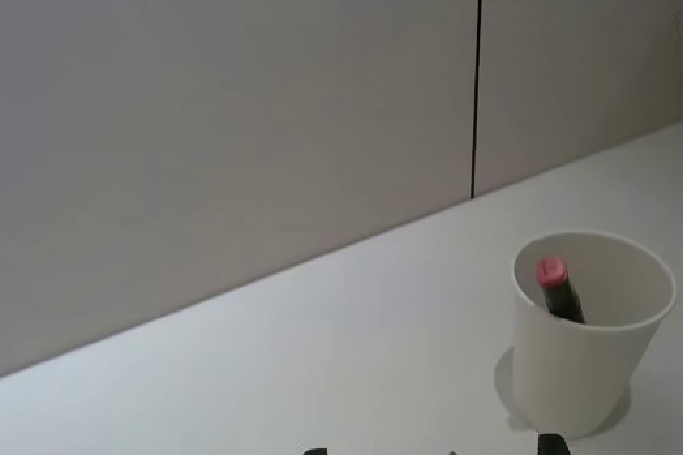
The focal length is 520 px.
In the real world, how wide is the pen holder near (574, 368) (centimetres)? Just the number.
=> 7.1
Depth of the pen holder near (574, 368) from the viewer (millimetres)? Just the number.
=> 268
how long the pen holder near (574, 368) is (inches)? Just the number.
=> 4.8
